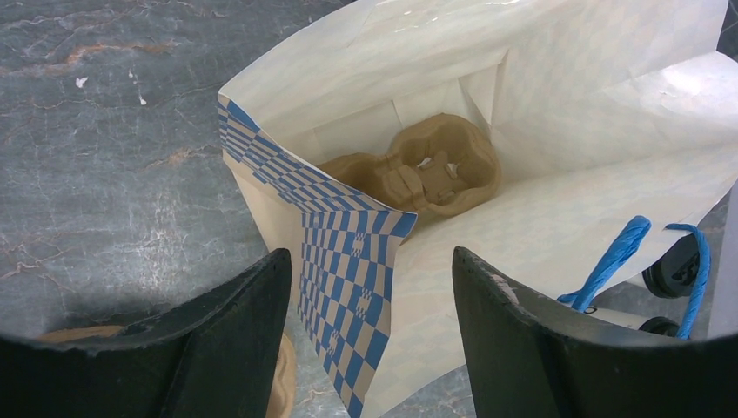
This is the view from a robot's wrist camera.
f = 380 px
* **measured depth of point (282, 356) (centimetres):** 31.9
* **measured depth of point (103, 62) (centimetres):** 32.6
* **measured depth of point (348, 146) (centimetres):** 39.9
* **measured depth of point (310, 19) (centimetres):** 38.5
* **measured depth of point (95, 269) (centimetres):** 33.1
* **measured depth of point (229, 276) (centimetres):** 37.0
